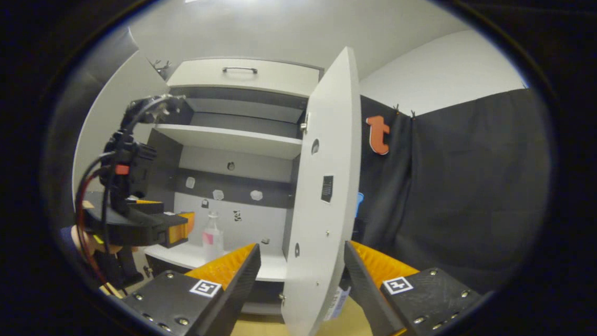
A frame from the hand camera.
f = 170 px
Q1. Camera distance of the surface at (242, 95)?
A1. The depth is 44.5 cm.

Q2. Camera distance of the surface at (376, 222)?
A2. The depth is 73.6 cm.

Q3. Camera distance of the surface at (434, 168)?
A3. The depth is 64.7 cm.

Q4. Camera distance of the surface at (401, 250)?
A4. The depth is 67.8 cm.

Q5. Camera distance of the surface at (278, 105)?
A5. The depth is 50.2 cm.

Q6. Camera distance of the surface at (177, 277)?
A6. The depth is 6.0 cm.

